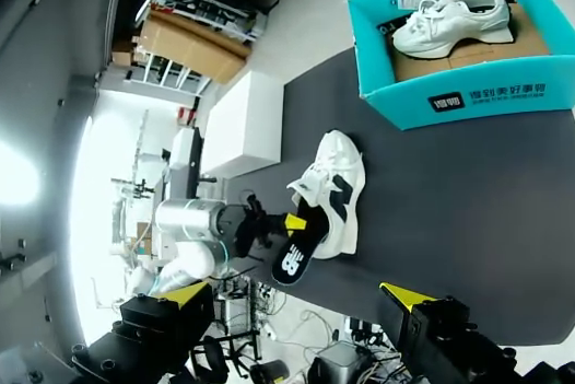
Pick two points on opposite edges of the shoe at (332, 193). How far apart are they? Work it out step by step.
Real size ≈ 24.3 cm
Edges: (317, 151), (353, 253)
Size in pixels = √((353 − 317)² + (253 − 151)²) = 108 px
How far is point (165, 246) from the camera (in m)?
3.36
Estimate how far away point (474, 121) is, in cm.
30.7
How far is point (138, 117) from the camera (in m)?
3.69
